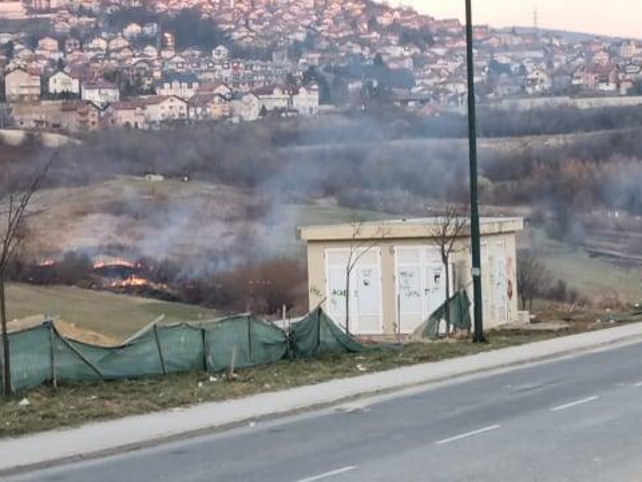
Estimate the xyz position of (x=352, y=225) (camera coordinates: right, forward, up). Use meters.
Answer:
(0.88, 40.99, 0.43)

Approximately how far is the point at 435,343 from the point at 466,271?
30.1 ft

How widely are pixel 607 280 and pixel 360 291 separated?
39719 mm

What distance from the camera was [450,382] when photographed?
84.0 feet

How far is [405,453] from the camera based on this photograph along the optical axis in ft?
55.0

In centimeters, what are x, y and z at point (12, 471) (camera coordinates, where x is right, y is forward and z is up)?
(-335, 1606, -251)

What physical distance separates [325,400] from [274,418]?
1632 mm

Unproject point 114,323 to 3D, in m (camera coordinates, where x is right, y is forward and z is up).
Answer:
(-8.30, 59.30, -3.31)

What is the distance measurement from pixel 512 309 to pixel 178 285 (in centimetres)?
3076

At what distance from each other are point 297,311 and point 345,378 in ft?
108

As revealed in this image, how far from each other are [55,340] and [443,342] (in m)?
12.0

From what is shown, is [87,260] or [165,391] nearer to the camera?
[165,391]

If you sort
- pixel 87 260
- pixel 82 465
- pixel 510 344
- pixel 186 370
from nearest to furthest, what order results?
pixel 82 465 < pixel 186 370 < pixel 510 344 < pixel 87 260

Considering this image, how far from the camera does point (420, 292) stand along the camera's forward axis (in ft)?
131

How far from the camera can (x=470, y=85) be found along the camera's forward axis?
31.7m

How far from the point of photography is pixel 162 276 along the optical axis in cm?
7455

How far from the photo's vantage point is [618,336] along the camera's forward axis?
112 feet

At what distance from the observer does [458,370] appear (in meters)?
26.8

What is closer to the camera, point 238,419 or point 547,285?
point 238,419

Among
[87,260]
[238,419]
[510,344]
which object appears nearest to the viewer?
[238,419]

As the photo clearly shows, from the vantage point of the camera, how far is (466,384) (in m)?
25.1

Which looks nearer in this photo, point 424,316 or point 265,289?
point 424,316

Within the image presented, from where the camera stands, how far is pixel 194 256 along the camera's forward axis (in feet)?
262
